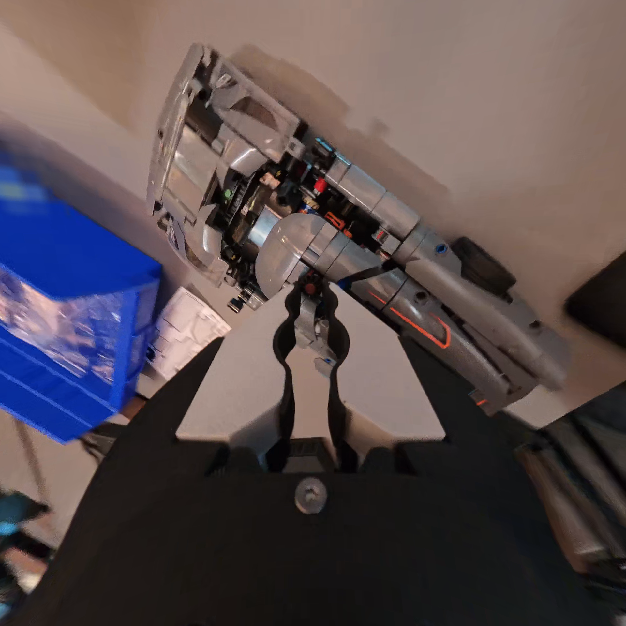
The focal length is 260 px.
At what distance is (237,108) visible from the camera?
0.141m

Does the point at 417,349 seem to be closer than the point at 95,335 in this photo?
Yes

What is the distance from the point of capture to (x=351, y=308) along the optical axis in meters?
0.110

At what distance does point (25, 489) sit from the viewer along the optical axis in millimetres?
693

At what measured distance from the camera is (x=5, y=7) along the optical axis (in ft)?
0.633

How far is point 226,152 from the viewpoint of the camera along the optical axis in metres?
0.149

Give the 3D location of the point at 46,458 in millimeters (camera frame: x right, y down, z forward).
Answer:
(-541, 296, 533)

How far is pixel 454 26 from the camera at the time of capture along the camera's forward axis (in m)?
0.141

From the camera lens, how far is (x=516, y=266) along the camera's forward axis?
0.184 m

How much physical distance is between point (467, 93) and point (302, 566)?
0.717 feet

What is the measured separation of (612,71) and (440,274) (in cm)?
13.3

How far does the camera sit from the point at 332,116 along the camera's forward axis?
0.566ft

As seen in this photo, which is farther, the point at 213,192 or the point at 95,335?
the point at 95,335

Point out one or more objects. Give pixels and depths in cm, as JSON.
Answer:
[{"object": "small red-tipped pin", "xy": [310, 288], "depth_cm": 15.0}, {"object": "grey lego car model", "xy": [355, 203], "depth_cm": 14.7}, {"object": "grey table", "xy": [474, 84], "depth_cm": 14.9}]

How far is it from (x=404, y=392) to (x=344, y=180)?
11.8cm

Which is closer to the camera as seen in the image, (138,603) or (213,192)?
(138,603)

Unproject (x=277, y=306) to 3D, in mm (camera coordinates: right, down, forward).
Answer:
(-15, -3, 111)

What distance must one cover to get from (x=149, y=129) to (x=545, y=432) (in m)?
0.473
